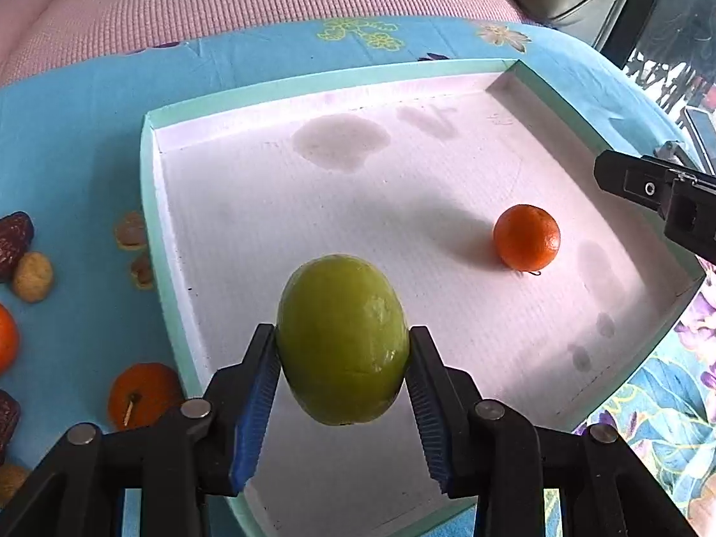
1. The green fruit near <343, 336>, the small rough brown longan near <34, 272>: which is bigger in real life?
green fruit
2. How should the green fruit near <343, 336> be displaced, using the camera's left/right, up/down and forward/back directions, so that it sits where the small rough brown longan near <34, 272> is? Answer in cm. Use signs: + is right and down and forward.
[-14.9, -0.6, +5.4]
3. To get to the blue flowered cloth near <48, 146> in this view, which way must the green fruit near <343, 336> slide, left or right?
left
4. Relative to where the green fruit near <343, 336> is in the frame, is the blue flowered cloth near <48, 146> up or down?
up
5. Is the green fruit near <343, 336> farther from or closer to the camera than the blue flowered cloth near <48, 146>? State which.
closer
